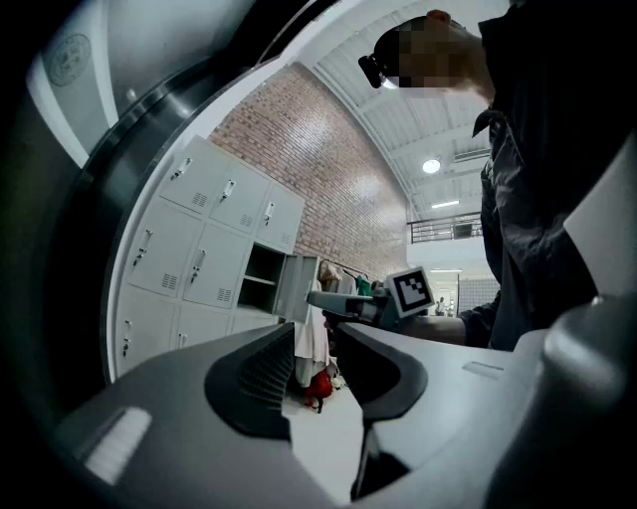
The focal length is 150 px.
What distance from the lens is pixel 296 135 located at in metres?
1.778

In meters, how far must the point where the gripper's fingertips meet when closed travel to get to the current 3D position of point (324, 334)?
1.373

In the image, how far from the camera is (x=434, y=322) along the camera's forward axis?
0.197m

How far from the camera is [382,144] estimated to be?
163.13 inches

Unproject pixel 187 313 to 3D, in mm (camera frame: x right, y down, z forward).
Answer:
(-661, 310, 583)

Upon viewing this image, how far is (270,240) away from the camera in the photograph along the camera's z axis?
3.163 feet

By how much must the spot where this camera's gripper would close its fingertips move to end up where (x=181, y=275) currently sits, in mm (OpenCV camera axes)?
(-688, 63, 478)

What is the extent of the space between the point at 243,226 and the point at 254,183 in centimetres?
30.9

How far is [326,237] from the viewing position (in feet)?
6.665

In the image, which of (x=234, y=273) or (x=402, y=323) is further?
(x=234, y=273)

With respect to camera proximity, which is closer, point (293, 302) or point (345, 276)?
point (293, 302)

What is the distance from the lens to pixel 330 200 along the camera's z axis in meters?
2.175

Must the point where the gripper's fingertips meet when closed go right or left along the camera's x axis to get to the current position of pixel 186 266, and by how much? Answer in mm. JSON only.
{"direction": "left", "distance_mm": 671}

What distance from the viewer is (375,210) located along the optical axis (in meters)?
3.357

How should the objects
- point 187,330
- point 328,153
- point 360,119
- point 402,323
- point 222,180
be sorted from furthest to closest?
point 360,119 > point 328,153 > point 222,180 > point 187,330 > point 402,323

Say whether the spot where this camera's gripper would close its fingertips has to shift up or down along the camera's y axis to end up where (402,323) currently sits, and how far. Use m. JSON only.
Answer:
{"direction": "down", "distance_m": 0.054}

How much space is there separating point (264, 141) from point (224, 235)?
1.349m

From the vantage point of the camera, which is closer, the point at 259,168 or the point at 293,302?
the point at 293,302

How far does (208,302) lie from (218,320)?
0.114m

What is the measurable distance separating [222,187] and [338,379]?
1.992 meters

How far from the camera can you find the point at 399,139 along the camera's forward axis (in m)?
4.024

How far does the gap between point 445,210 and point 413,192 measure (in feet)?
5.349

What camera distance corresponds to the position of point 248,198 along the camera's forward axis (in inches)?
34.30

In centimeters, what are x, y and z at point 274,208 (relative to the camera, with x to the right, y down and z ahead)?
(-31.1, -30.9, 100.0)

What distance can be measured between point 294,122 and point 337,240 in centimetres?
187.9

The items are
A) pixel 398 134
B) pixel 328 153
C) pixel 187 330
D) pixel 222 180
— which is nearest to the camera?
pixel 187 330

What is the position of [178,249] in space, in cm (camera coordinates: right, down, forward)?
(-69.7, -1.7, 58.7)
